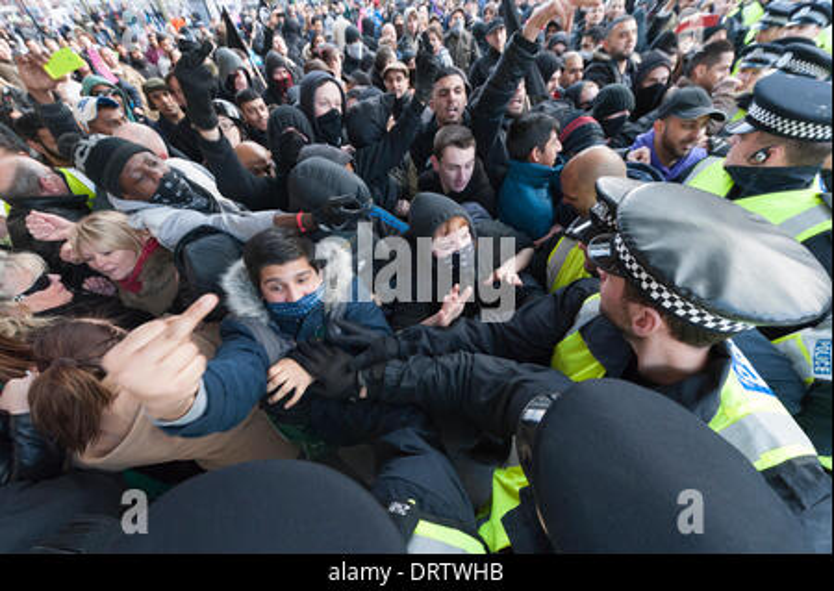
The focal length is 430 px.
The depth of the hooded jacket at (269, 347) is 88.6cm.
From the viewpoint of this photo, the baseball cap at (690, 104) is 132.5cm away.
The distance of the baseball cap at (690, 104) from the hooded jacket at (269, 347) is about 142.0cm.
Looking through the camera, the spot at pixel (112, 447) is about 76.2cm away.
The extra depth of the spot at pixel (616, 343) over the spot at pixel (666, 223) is 17.7cm.
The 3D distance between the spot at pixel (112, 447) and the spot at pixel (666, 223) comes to 97.7cm.
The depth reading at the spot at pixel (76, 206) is 137.9cm.
